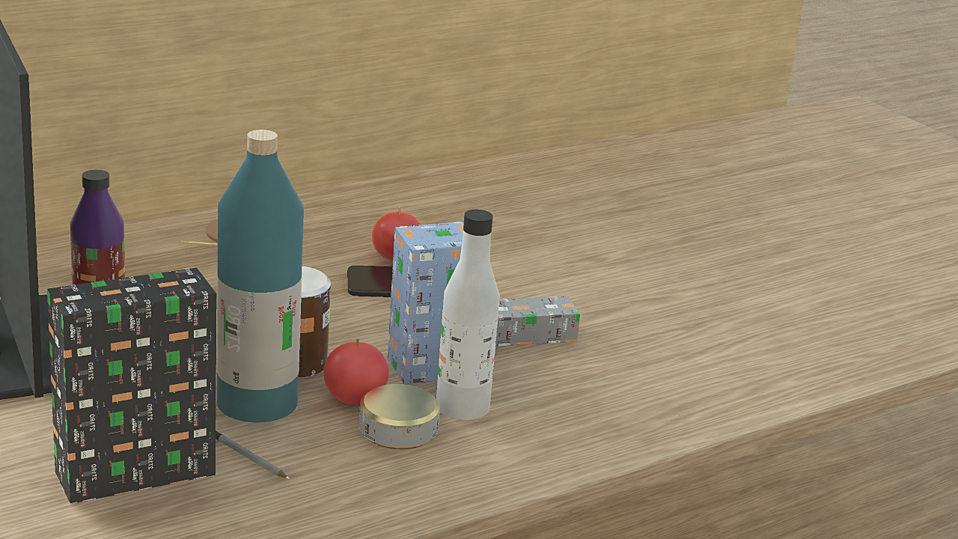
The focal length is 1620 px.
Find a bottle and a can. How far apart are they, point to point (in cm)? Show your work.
Bottle: at (259, 287), depth ~ 166.0 cm
Can: at (399, 416), depth ~ 169.4 cm
Difference across the image ~ 19.6 cm
Depth difference = 169.4 - 166.0 = 3.4 cm
Straight-line distance = sqrt(difference across the image**2 + depth difference**2) = sqrt(19.6**2 + 3.4**2) = 19.9 cm
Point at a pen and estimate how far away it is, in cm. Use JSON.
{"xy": [250, 455], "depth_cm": 165.9}
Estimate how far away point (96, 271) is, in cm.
183.0
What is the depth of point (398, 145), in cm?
258.0
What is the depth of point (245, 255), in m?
1.645
